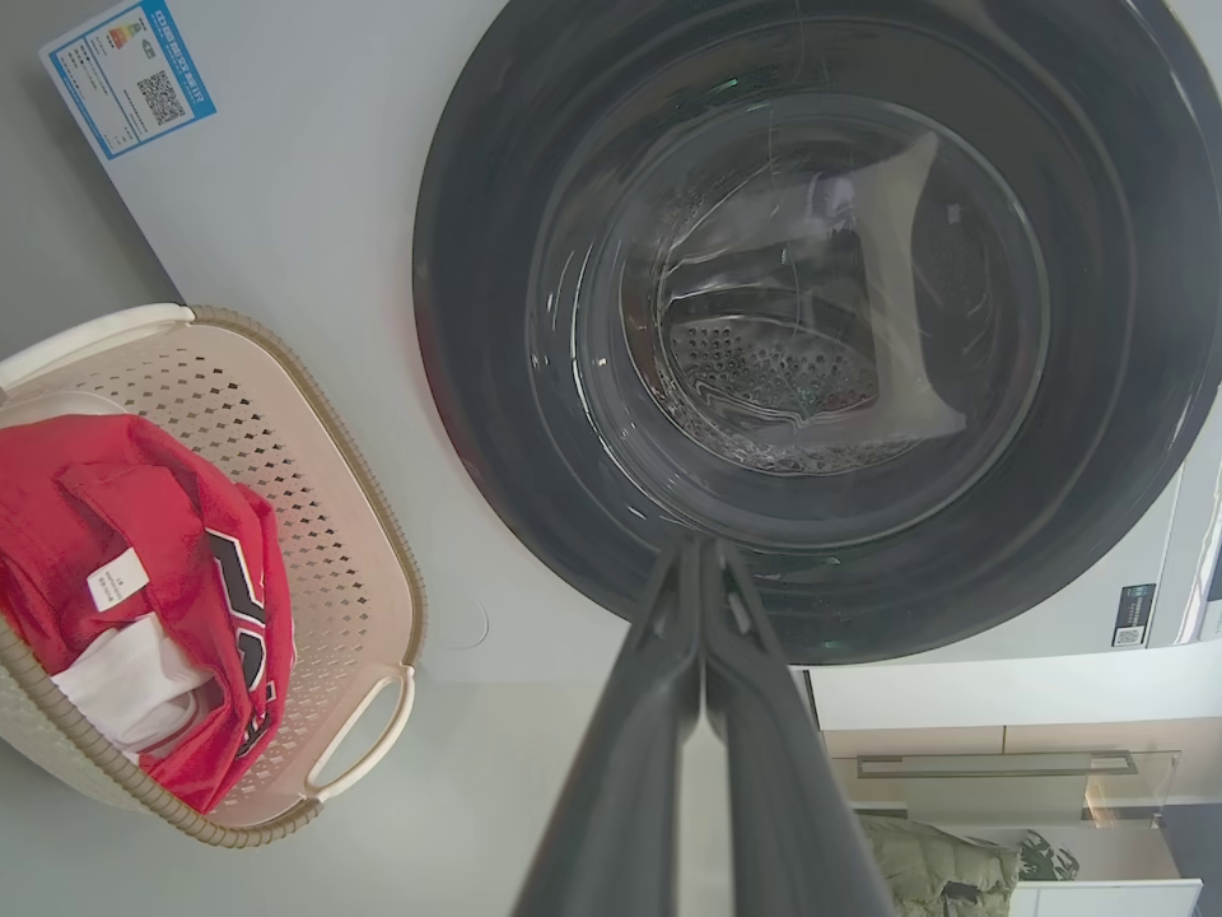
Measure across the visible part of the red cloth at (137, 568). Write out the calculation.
Physical span ≈ 20.8 cm
Endpoints: (2, 431), (281, 714)
Span in the image = sqrt((281 - 2)^2 + (714 - 431)^2) = 397 px
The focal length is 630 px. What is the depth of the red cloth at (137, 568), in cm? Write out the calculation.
Depth = focal length * physical span / span in the image = 630 * 20.8 / 397 = 33.0 cm
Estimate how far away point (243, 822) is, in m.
0.320
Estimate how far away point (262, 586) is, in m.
0.343
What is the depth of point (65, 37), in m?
0.336
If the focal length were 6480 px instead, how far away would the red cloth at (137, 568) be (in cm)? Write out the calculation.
Depth = focal length * physical span / span in the image = 6480 * 20.8 / 397 = 339.5 cm
